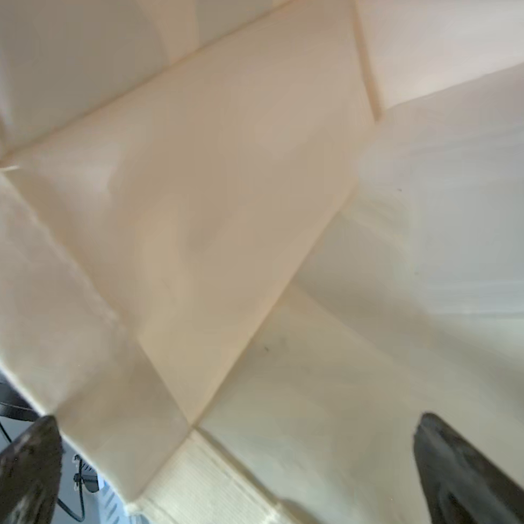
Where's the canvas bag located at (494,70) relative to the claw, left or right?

Right.

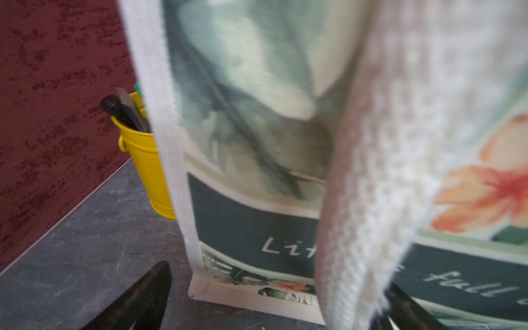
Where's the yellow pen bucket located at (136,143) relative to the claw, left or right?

Left.

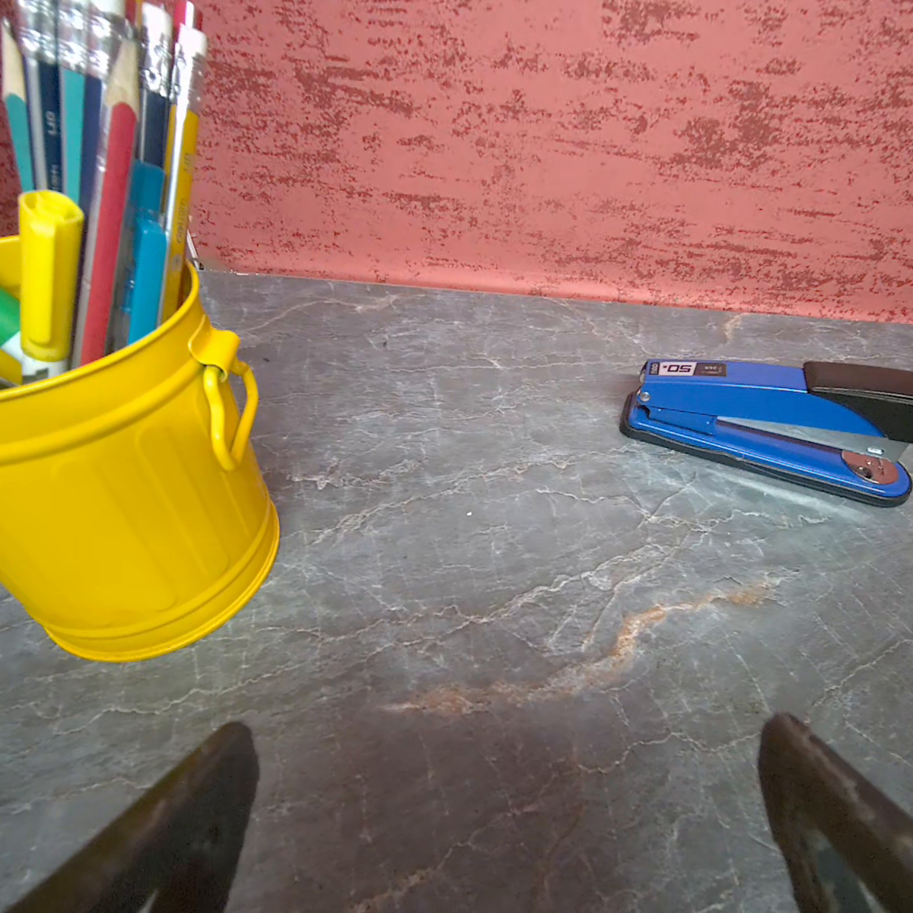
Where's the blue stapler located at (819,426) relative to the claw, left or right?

Right.

